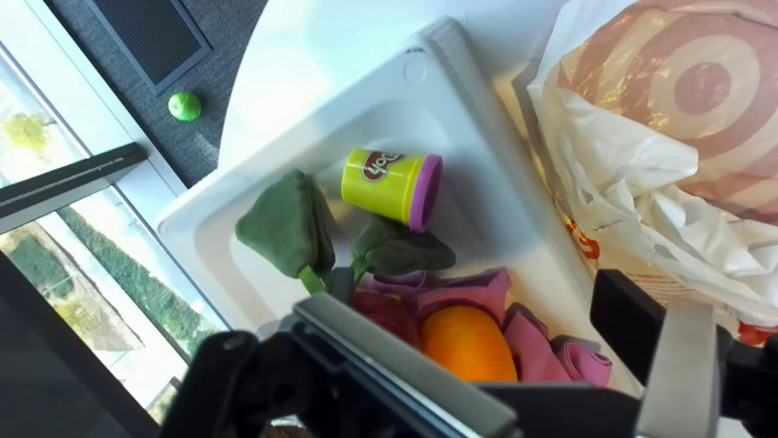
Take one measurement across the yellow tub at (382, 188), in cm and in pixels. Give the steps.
Physical size ≈ 4.0 cm
Edge pixels: (383, 216), (396, 153)
Size in the image = sqrt((396 - 383)^2 + (216 - 153)^2) = 64 px
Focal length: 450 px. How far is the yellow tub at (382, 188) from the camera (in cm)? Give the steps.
Depth = focal length * physical size / size in the image = 450 * 4.0 / 64 = 28.1 cm
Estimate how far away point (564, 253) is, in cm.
33.0
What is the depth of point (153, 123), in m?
1.39
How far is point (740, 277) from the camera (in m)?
0.34
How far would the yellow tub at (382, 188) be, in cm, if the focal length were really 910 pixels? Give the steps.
Depth = focal length * physical size / size in the image = 910 * 4.0 / 64 = 56.9 cm
